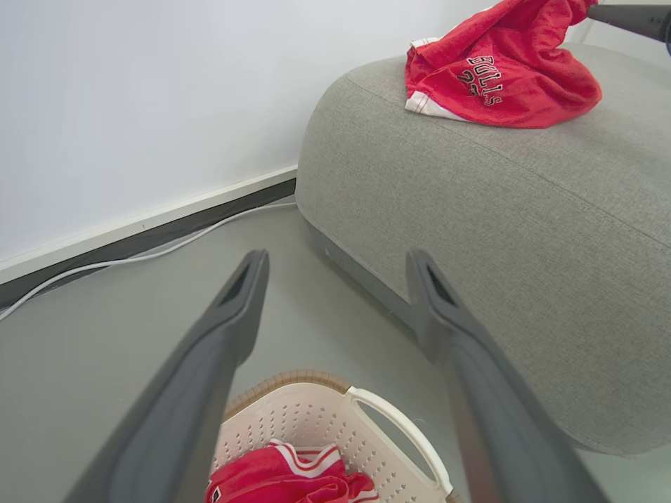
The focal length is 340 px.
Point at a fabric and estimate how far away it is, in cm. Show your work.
Position in the image: (492, 76)
Edge pixels: (407, 64), (582, 64)
Size in pixels = 582 − 407 = 175 px
Real size ≈ 16.7 cm
Depth = focal length × real size / size in pixels = 340 × 16.7 / 175 = 32.4 cm
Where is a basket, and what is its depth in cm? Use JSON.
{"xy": [299, 409], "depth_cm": 31.1}
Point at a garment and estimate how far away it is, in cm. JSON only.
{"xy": [287, 475], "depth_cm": 30.0}
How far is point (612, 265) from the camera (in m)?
0.262
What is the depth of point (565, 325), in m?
0.292
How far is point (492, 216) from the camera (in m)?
0.311
